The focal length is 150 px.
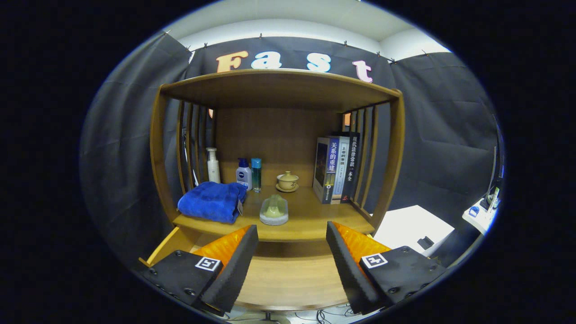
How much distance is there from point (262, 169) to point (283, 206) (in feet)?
0.980

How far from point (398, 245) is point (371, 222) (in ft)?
0.906

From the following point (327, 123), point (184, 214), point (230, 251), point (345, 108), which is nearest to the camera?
point (230, 251)

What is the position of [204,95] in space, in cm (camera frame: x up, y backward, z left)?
(25.3, -35.5, 28.2)

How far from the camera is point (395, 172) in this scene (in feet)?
0.942

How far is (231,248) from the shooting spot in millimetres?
91

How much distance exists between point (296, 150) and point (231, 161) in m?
0.317

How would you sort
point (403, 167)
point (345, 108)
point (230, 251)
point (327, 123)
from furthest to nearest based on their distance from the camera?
1. point (403, 167)
2. point (327, 123)
3. point (345, 108)
4. point (230, 251)

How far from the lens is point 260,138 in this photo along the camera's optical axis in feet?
2.110

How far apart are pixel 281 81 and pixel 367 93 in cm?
21.8

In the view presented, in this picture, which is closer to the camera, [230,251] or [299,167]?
[230,251]

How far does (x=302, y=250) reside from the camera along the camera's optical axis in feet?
1.299

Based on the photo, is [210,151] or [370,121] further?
[210,151]

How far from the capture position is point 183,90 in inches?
10.45

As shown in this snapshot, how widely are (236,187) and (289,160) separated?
0.957 feet

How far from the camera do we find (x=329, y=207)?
1.573 feet

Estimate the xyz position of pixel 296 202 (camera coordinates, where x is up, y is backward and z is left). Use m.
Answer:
(-0.168, -0.520, -0.016)

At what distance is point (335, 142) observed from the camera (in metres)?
0.447

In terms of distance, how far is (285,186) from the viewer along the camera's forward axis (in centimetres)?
60.3

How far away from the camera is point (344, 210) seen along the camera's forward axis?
1.475ft

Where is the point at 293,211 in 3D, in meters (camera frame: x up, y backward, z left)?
(-0.182, -0.454, -0.005)

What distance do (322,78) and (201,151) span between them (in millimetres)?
558

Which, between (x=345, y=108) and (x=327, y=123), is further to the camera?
(x=327, y=123)
